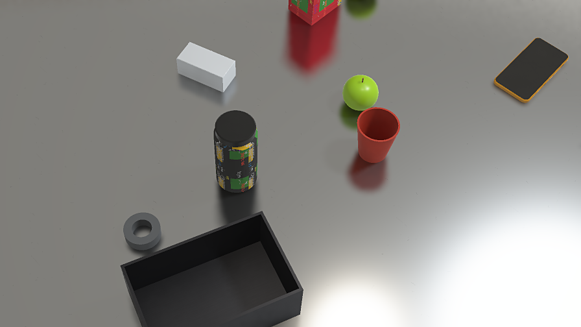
[INFO] closest to lens, the bin at (216,279) or the spot at pixel (554,36): the bin at (216,279)
[INFO] the jar at (236,150) depth: 1.20 meters
[INFO] camera depth of the spot at pixel (239,101): 1.42 meters
[INFO] depth reading for the cup at (378,130): 1.36 meters
[INFO] distance the cup at (378,130) to the bin at (216,279): 0.39 meters
[INFO] the spot at pixel (68,17) depth: 1.51 meters
[INFO] the spot at pixel (135,301) z-depth: 1.09 meters
[INFO] the spot at pixel (229,323) depth value: 1.09 meters
